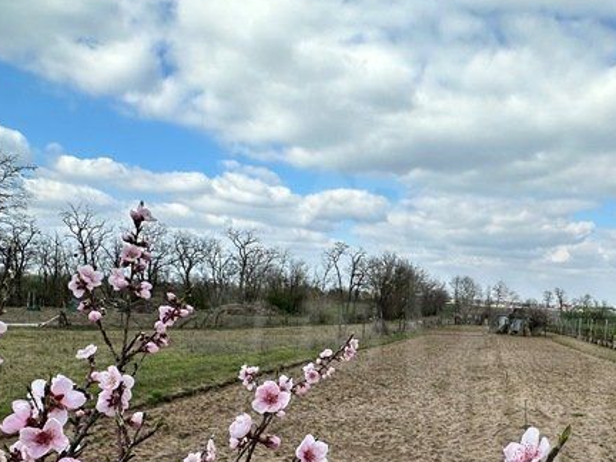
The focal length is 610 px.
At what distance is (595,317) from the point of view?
49.0 meters

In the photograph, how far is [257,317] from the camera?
3415 centimetres

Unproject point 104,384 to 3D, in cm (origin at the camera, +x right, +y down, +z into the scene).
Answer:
(-77, 61, 242)

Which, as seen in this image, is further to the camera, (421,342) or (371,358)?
(421,342)

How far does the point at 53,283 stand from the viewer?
134 ft

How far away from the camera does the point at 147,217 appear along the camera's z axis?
10.3 feet

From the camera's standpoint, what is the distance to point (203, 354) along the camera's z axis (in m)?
20.1

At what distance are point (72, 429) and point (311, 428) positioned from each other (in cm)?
355

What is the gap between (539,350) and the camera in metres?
33.6

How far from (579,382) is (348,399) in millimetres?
8707

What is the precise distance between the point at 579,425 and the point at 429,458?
4026mm

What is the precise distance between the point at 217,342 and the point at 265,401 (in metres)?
22.9

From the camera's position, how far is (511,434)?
9.14 meters

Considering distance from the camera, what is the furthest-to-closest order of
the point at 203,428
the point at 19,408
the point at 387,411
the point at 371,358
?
the point at 371,358 → the point at 387,411 → the point at 203,428 → the point at 19,408

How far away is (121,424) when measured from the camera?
8.38ft

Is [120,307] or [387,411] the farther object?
[387,411]

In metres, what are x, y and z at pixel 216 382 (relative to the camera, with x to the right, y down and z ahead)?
(-1.97, 3.47, 13.58)

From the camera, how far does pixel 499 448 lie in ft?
26.7

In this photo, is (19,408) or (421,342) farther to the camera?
(421,342)

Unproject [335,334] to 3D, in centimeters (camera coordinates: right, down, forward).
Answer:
(138, 487, 2747)

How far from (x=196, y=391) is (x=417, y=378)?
7171 millimetres

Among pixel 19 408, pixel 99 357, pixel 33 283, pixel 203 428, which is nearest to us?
pixel 19 408

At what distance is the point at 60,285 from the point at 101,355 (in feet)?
77.4
